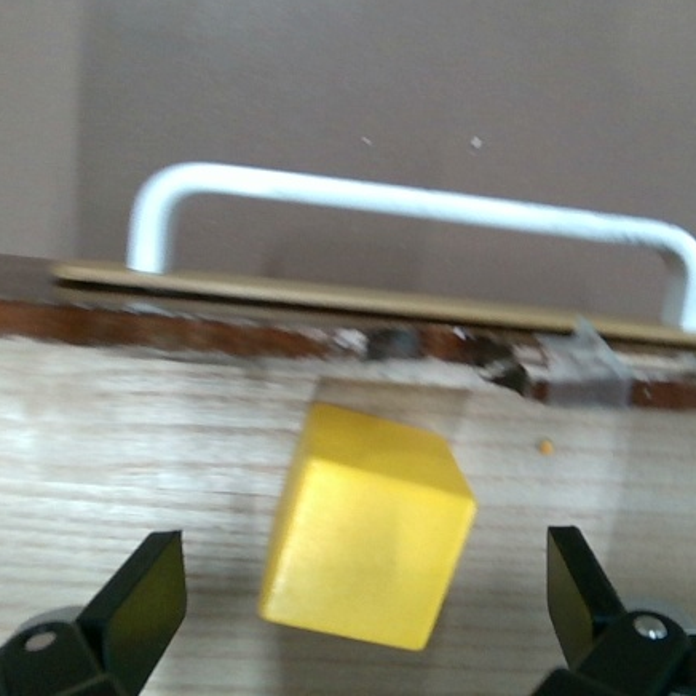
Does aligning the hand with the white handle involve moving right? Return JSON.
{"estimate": true}

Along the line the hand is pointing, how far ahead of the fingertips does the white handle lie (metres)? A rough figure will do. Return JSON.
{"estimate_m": 0.03}

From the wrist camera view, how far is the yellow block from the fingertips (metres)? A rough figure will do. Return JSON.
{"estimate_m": 0.01}

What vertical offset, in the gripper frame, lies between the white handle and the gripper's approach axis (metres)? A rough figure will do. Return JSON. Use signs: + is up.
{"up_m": 0.06}

